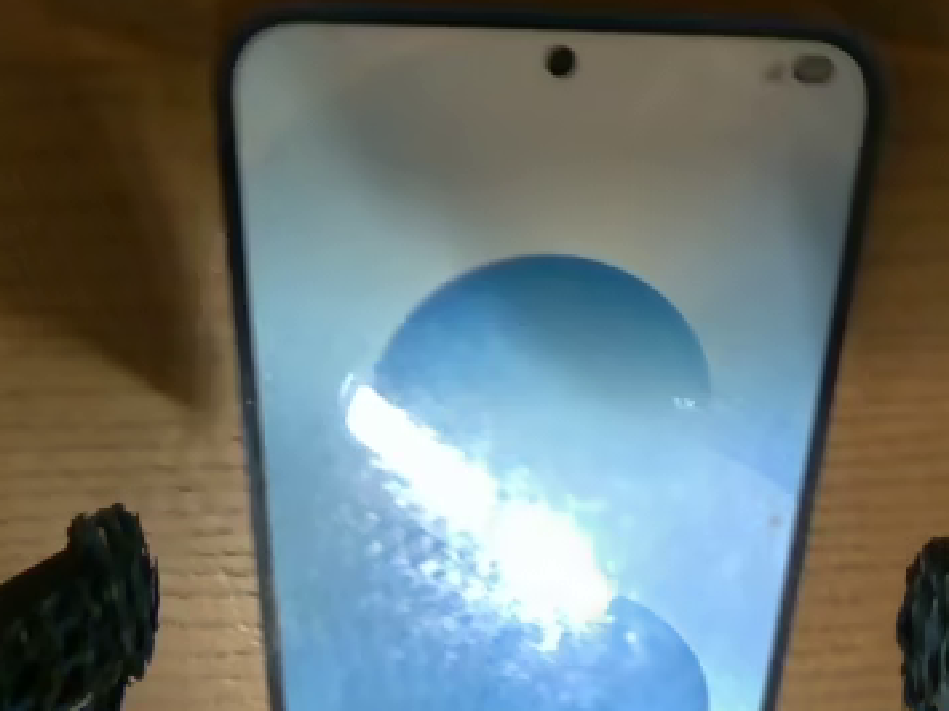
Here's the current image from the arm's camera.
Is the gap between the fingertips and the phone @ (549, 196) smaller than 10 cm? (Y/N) Y
